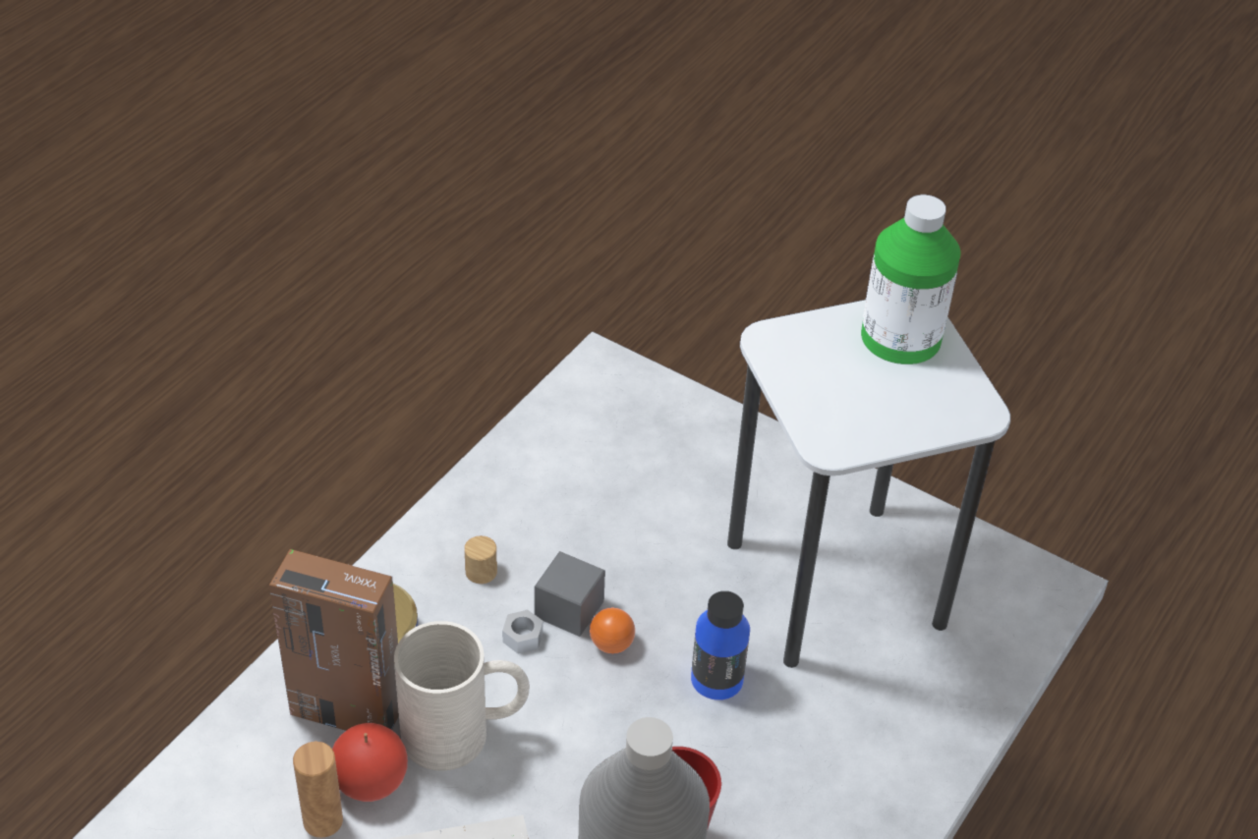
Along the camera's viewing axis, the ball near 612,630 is 159 centimeters out.
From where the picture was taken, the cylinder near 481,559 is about 164 centimeters away.
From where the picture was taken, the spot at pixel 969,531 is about 155 centimeters away.
